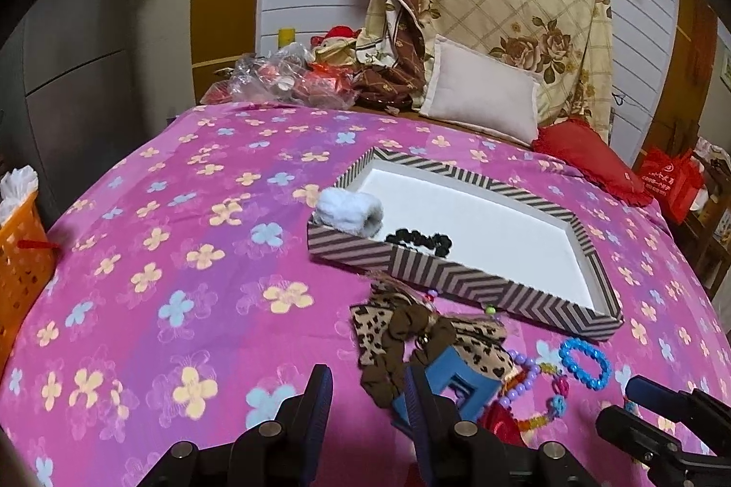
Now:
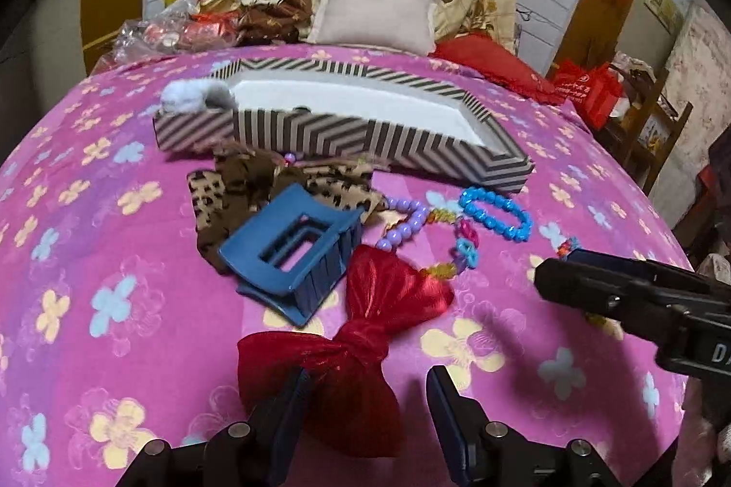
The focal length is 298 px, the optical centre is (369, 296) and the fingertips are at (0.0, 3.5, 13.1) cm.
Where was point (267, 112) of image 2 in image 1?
[425, 256]
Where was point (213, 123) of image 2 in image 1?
[371, 249]
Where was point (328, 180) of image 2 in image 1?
[472, 339]
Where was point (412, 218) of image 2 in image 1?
[527, 378]
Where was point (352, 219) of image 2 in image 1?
[494, 391]
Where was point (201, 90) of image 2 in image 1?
[361, 212]
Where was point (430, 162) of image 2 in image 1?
[545, 316]
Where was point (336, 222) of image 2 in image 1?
[481, 389]
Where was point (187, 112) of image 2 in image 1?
[346, 231]
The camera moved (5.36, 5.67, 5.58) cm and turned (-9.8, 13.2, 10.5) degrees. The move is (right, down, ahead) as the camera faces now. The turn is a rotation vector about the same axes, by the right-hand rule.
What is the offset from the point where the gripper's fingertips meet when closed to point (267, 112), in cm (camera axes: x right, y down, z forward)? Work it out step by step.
Match in image 1: (425, 256)
Lens distortion: too large to triangulate
Estimated depth ≈ 17.5 cm
Right of the camera ≈ -7.3 cm
Down from the camera ≈ -13.2 cm
Offset = (right, down, depth) - fingertips = (-7.3, -13.2, 17.5) - (0.0, 3.5, 13.1) = (-7.3, -16.7, 4.4) cm
Is that point where the fingertips would close? no
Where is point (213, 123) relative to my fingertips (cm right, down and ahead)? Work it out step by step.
Match in image 1: (371, 249)
Lens distortion: too large to triangulate
Estimated depth ≈ 17.6 cm
Right of the camera ≈ -12.0 cm
Down from the camera ≈ -13.3 cm
Offset = (right, down, depth) - fingertips = (-12.0, -13.3, 17.6) - (0.0, 3.5, 13.1) = (-12.0, -16.8, 4.5) cm
Is that point where the fingertips would close? no
